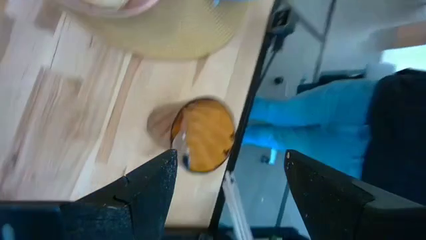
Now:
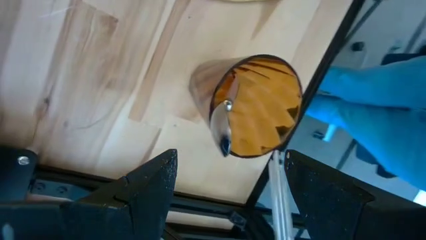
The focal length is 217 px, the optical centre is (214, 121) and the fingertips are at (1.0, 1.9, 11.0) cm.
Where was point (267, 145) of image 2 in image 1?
[216, 163]
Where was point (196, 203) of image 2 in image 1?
[166, 232]
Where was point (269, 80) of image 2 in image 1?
[210, 115]
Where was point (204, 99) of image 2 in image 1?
[165, 134]
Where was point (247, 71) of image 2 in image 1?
[192, 109]
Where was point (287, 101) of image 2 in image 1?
[226, 129]
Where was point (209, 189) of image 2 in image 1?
[177, 218]
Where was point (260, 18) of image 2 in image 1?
[196, 71]
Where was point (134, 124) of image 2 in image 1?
[101, 166]
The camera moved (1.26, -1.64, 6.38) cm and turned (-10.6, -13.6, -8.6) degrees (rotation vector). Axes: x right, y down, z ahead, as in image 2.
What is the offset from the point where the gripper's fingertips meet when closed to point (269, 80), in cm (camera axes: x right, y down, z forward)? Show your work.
In image 1: (210, 115)
Lens distortion: small
With the camera's turn undone = (210, 115) rotated by (10.6, 13.6, 8.6) degrees = (267, 77)
Parallax in y = 77 - 80 = -3 px, too small to triangulate
Depth ≈ 20.3 cm
Right of the camera = (x - centre x) × depth / focal length = (269 - 214) × 20.3 / 217 = 5.1 cm
Down from the camera = (y - centre y) × depth / focal length = (80 - 121) × 20.3 / 217 = -3.8 cm
From the fingertips = (right, down, depth) - fingertips = (5.1, -3.8, 20.3) - (1.0, 1.9, 11.0) = (4.1, -5.7, 9.3) cm
Would closing now pinch that exact spot? no
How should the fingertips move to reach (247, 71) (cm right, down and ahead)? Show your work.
In image 1: (192, 109)
Lens distortion: small
With the camera's turn undone = (192, 109) rotated by (10.6, 13.6, 8.6) degrees = (249, 68)
Parallax in y = 68 - 71 = -3 px, too small to triangulate
Depth ≈ 21.7 cm
Right of the camera = (x - centre x) × depth / focal length = (247 - 214) × 21.7 / 217 = 3.3 cm
Down from the camera = (y - centre y) × depth / focal length = (71 - 121) × 21.7 / 217 = -5.0 cm
From the fingertips = (right, down, depth) - fingertips = (3.3, -5.0, 21.7) - (1.0, 1.9, 11.0) = (2.3, -6.9, 10.7) cm
Would closing now pinch that exact spot? no
